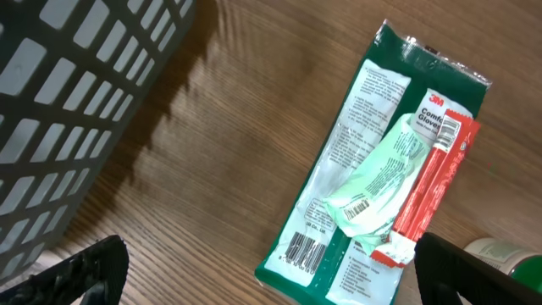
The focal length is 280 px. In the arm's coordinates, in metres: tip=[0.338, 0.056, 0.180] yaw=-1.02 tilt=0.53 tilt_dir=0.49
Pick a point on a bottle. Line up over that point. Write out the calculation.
Bottle: at (517, 261)
Going straight down, the gripper lands at: (264, 199)
Error right in the picture ≈ 0.217 m
Error up in the picture ≈ -0.046 m
Picture right, in the arm's axes = (cos(yaw), sin(yaw)) = (cos(-1.02), sin(-1.02)) = (0.523, -0.852)
Picture up, in the arm's axes = (-sin(yaw), cos(yaw)) = (0.852, 0.523)
Move = error right × picture right + error up × picture up = 0.217 × (0.523, -0.852) + (-0.046) × (0.852, 0.523) = (0.074, -0.209) m
New position = tip + move = (0.338, 0.056) + (0.074, -0.209) = (0.412, -0.153) m
Length of the move = √(0.074² + (-0.209)²) = 0.222 m
Lined up before moving (within 0.02 m)? 0.222 ≥ 0.02, so no
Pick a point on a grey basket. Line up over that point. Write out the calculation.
Grey basket: at (87, 49)
Going straight down, the gripper lands at: (264, 199)
Error right in the picture ≈ -0.112 m
Error up in the picture ≈ 0.102 m
Picture right, in the arm's axes = (cos(yaw), sin(yaw)) = (cos(-1.02), sin(-1.02)) = (0.523, -0.852)
Picture up, in the arm's axes = (-sin(yaw), cos(yaw)) = (0.852, 0.523)
Move = error right × picture right + error up × picture up = -0.112 × (0.523, -0.852) + 0.102 × (0.852, 0.523) = (0.028, 0.149) m
New position = tip + move = (0.338, 0.056) + (0.028, 0.149) = (0.366, 0.205) m
Length of the move = √(0.028² + 0.149²) = 0.152 m
Lined up before moving (within 0.02 m)? 0.152 ≥ 0.02, so no
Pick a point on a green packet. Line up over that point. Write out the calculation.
Green packet: at (317, 267)
Going straight down, the gripper lands at: (264, 199)
Error right in the picture ≈ 0.052 m
Error up in the picture ≈ -0.064 m
Picture right, in the arm's axes = (cos(yaw), sin(yaw)) = (cos(-1.02), sin(-1.02)) = (0.523, -0.852)
Picture up, in the arm's axes = (-sin(yaw), cos(yaw)) = (0.852, 0.523)
Move = error right × picture right + error up × picture up = 0.052 × (0.523, -0.852) + (-0.064) × (0.852, 0.523) = (-0.027, -0.078) m
New position = tip + move = (0.338, 0.056) + (-0.027, -0.078) = (0.311, -0.022) m
Length of the move = √((-0.027)² + (-0.078)²) = 0.083 m
Lined up before moving (within 0.02 m)? 0.083 ≥ 0.02, so no
